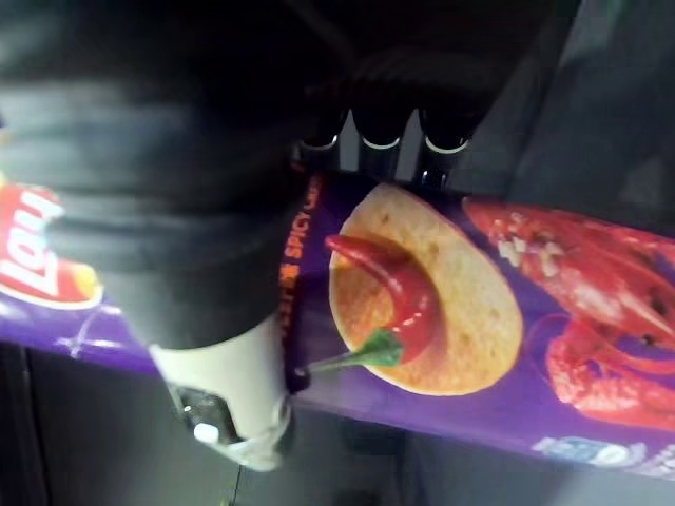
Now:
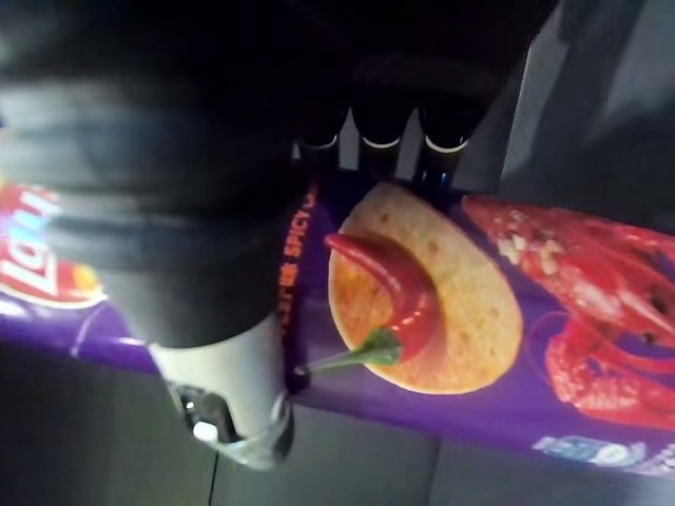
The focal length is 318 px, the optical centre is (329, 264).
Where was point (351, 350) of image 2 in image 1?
moved
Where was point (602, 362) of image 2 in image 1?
moved
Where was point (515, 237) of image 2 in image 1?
moved
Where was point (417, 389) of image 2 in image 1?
moved
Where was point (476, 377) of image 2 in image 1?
moved
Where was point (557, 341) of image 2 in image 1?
moved
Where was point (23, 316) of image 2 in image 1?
moved
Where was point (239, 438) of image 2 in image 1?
on the gripper
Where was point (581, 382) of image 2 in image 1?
moved
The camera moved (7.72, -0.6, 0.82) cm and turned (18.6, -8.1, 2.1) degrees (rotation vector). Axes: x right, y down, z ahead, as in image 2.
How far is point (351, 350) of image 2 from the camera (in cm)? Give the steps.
Match in image 1: it moved, so can't triangulate
Depth by eye: about 8.1 cm
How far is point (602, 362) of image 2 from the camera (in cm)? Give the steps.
Match in image 1: it moved, so can't triangulate
Depth by eye: about 7.8 cm
